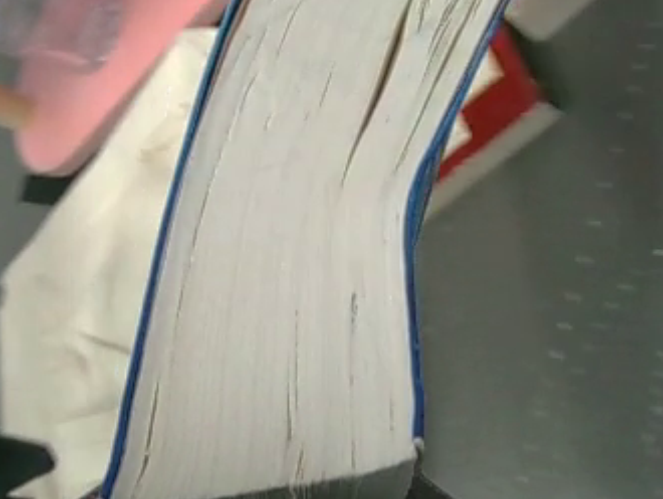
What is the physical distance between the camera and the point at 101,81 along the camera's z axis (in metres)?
0.591

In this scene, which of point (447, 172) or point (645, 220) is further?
point (447, 172)

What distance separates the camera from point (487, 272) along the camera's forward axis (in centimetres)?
34.8

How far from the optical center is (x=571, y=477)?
11.77 inches

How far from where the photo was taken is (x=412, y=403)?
85 mm

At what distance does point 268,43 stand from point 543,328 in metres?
0.257

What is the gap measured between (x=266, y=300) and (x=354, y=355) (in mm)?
11

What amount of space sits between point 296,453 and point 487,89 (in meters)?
0.294

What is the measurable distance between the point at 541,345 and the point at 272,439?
0.842ft

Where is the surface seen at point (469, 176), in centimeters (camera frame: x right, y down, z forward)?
(6.1, -3.2, 36.0)

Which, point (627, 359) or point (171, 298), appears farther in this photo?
point (627, 359)

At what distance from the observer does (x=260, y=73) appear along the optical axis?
0.089 meters

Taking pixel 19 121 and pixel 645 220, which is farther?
pixel 19 121

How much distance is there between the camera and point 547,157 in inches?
13.44

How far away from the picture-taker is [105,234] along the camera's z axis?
518 mm

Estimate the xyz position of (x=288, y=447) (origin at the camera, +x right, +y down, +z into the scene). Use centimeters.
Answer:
(-0.5, 2.1, 8.2)

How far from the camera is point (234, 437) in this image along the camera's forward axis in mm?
82

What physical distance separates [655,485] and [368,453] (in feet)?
0.760

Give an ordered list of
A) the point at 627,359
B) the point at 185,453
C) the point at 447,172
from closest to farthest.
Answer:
the point at 185,453 < the point at 627,359 < the point at 447,172

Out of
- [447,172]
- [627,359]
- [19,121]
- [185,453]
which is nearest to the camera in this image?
[185,453]

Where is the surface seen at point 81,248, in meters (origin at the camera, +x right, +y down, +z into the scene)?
(-0.179, -0.001, 0.559)

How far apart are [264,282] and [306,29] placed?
2.9cm

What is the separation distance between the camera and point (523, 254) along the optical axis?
0.338 meters
